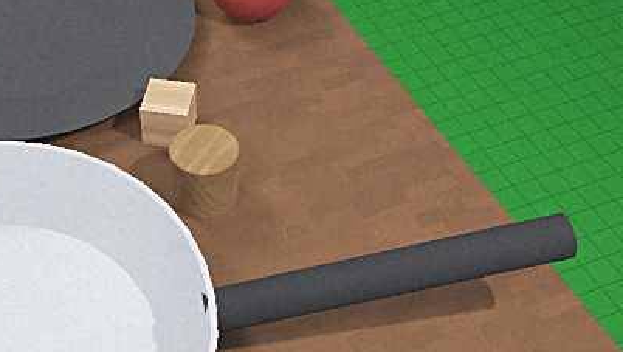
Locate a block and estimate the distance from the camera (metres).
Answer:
[166,110], 0.493 metres

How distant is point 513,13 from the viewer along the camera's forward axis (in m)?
1.684

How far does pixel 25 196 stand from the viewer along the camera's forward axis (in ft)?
1.478

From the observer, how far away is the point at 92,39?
1.870 feet

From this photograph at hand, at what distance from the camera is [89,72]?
547 millimetres
